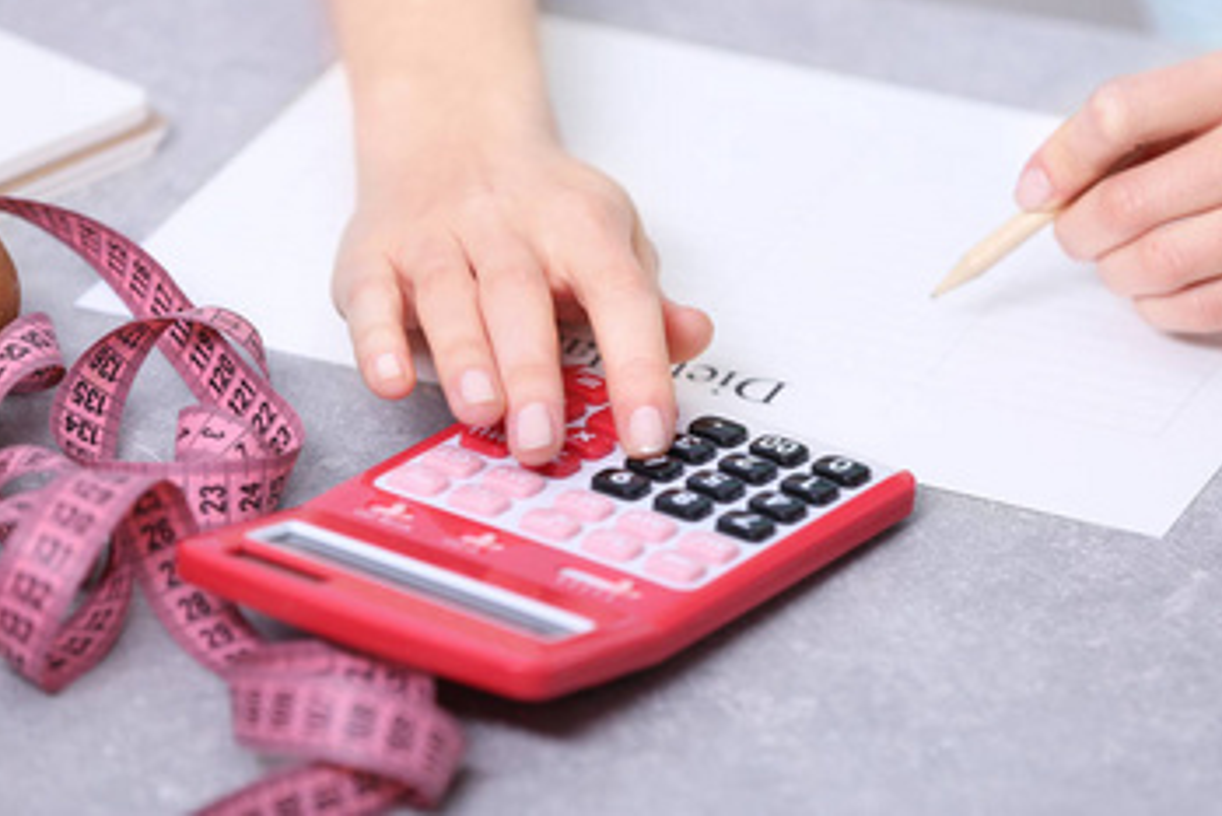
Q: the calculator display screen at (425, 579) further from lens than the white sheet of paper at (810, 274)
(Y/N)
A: N
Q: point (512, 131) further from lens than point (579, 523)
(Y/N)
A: Y
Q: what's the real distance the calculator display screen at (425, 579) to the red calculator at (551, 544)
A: ~27 millimetres
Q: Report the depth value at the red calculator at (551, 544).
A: ~575 millimetres
